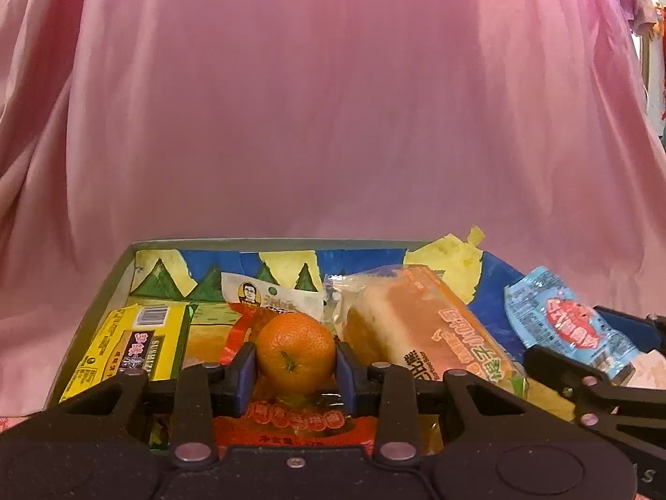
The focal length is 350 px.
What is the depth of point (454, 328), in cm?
14.2
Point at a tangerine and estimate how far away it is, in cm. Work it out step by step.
Location: (296, 350)
Edges: (295, 313), (295, 393)
Span in pixels = 393 - 313 = 80 px
Physical span: about 3.3 cm
Depth = focal length * physical span / span in pixels = 350 * 3.3 / 80 = 14.4 cm
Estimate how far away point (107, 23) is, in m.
0.180
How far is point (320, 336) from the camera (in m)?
0.139
